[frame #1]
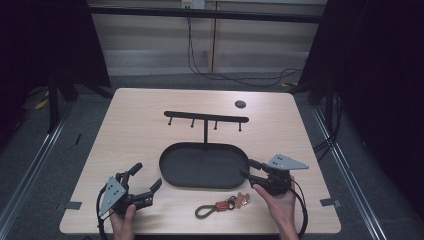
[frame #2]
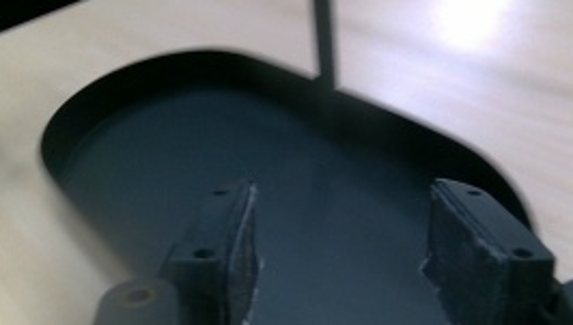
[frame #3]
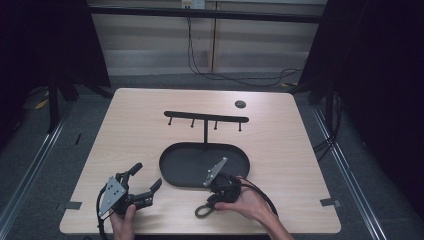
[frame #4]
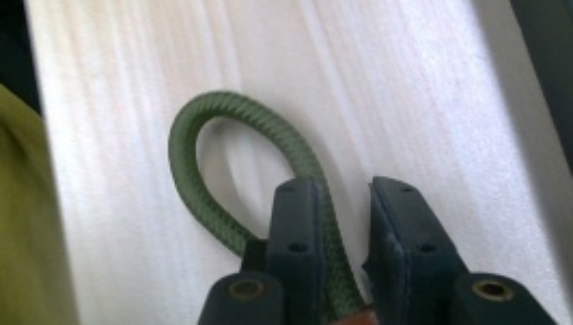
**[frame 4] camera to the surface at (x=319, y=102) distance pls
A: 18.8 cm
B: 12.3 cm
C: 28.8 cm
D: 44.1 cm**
B

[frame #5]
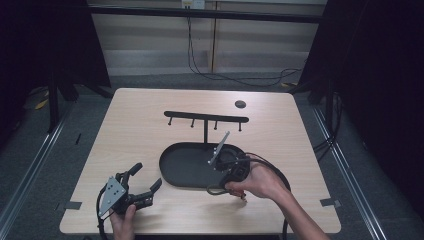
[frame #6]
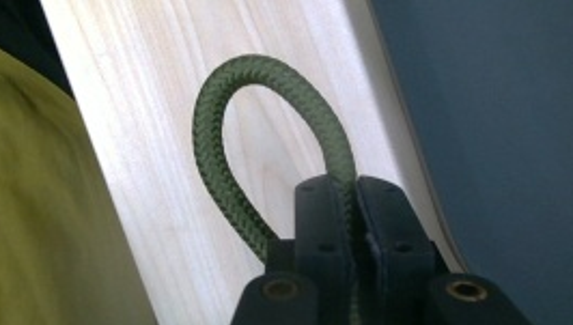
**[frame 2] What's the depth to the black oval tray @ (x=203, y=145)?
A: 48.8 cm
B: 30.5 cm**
B

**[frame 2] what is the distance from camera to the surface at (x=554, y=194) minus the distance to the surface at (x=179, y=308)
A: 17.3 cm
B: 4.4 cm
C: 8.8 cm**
A

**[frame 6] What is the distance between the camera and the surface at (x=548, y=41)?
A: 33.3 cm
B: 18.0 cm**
B

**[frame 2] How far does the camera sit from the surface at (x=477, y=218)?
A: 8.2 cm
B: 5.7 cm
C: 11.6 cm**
A

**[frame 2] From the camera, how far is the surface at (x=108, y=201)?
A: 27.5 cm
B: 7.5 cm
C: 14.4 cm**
A

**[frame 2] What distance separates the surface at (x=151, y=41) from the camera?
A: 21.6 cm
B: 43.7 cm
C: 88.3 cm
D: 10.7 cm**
B

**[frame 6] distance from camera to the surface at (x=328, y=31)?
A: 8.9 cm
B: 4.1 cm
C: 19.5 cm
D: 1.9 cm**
C

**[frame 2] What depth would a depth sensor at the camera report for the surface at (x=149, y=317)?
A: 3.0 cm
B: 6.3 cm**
B

